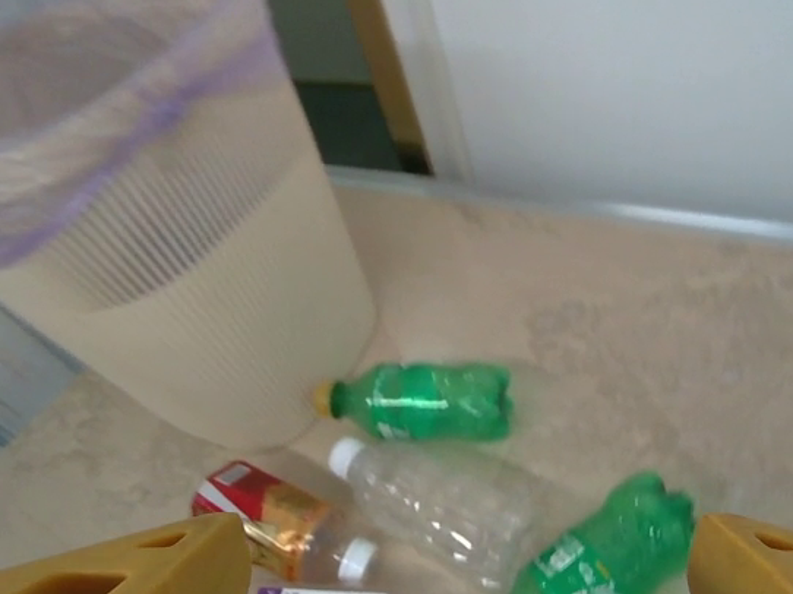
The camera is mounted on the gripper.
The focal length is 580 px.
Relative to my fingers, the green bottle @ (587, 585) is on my right.
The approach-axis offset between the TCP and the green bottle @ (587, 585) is 15.1 cm.
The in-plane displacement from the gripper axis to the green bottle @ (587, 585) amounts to 6.5 cm right and 19.3 cm down.
